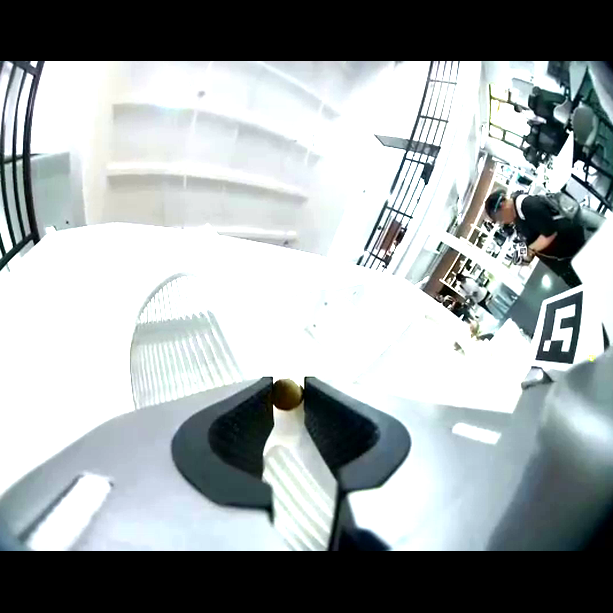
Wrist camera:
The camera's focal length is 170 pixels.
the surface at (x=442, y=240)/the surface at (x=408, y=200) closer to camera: the surface at (x=442, y=240)
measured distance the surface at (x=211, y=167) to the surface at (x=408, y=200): 4.59 m
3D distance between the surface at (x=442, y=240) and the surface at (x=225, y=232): 4.89 m
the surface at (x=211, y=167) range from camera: 2.63 m
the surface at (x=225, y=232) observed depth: 3.78 m
